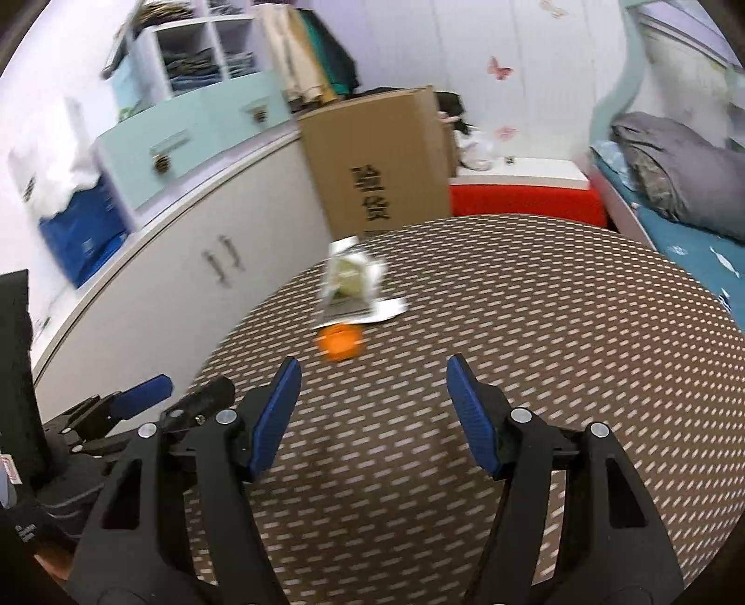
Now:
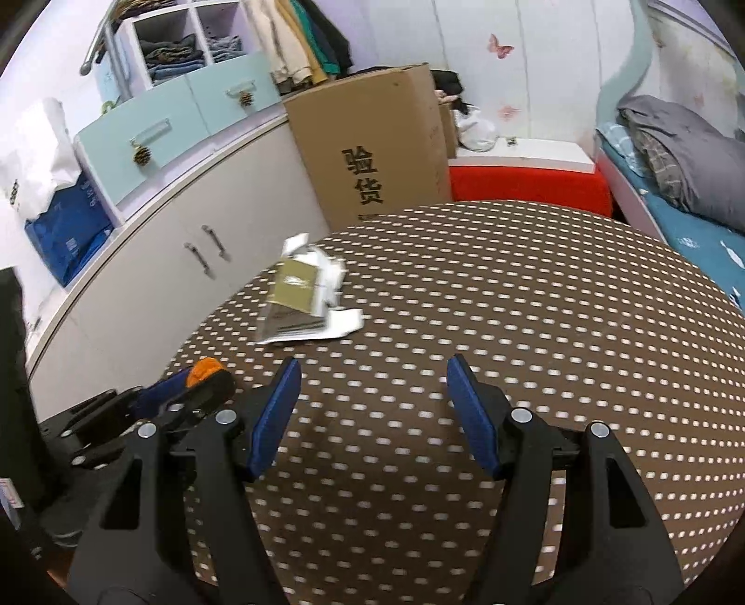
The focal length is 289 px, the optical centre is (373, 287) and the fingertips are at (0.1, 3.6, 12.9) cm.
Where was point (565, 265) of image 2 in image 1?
[562, 272]
